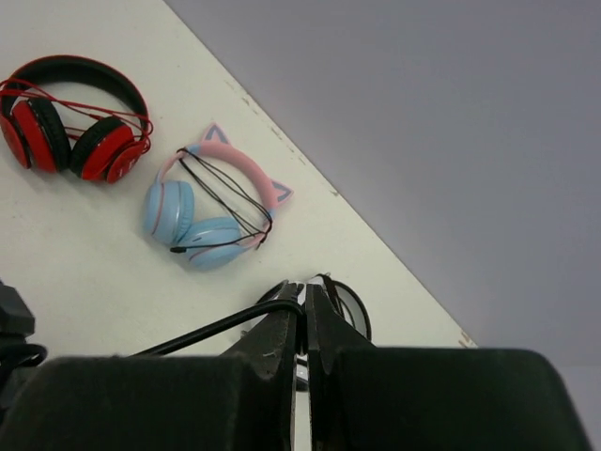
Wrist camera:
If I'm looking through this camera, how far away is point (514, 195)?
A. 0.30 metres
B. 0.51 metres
B
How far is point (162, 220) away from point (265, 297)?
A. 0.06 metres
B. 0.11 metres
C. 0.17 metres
C
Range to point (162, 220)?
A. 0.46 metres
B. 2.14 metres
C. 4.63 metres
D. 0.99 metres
A
